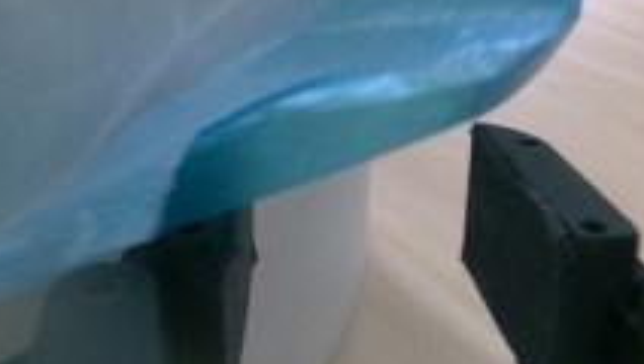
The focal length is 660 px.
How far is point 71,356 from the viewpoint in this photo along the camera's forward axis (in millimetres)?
59

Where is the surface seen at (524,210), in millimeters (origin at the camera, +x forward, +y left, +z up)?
(83, -25, -3)

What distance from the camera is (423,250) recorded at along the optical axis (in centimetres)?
25.2

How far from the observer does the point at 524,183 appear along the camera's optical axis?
0.277 ft

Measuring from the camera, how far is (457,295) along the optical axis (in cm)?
23.8

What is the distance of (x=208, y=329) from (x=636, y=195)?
232 millimetres

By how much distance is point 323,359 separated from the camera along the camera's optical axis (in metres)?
0.220

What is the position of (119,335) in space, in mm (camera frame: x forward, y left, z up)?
(62, 19, -14)

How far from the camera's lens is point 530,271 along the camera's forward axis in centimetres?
8.2

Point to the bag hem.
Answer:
(375,95)

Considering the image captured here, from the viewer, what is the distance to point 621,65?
320 millimetres

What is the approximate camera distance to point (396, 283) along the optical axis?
24.3 centimetres

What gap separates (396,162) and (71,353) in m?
0.233
